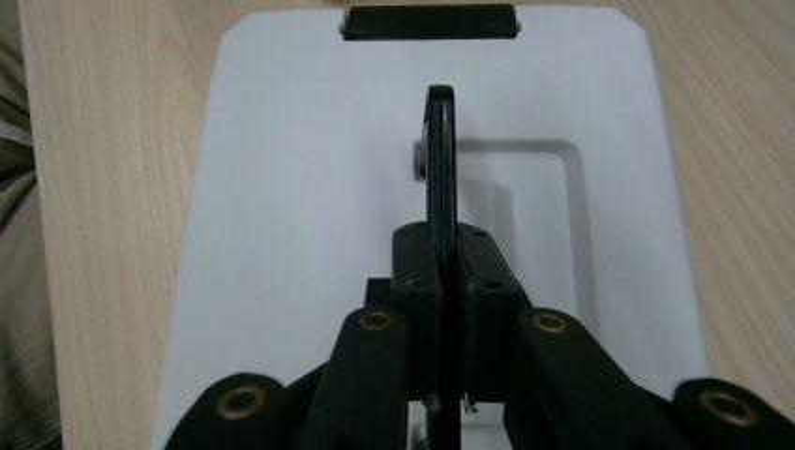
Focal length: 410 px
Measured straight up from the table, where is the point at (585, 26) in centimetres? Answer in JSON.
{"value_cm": 3.1}
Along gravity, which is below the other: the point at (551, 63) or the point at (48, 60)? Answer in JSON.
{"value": "point at (48, 60)"}
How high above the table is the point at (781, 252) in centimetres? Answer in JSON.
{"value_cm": 0.0}
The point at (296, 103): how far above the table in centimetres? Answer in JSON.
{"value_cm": 2.9}
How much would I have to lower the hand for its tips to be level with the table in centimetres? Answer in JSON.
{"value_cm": 6.0}
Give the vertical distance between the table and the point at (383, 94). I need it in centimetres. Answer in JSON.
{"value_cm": 2.9}
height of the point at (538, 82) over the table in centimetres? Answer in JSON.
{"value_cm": 3.0}
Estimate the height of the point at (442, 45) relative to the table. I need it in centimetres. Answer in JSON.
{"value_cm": 3.0}
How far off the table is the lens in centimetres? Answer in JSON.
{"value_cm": 17.0}
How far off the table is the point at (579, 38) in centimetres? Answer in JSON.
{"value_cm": 3.1}
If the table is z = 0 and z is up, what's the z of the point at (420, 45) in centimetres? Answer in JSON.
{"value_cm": 3.0}
